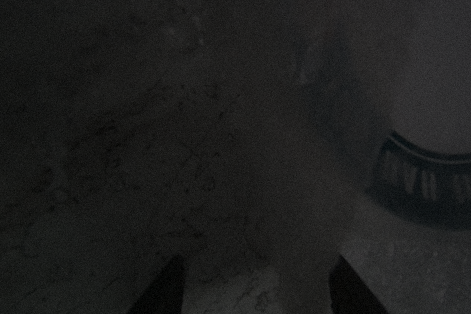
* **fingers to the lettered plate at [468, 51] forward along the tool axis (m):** 0.03
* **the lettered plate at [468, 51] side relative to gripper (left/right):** right
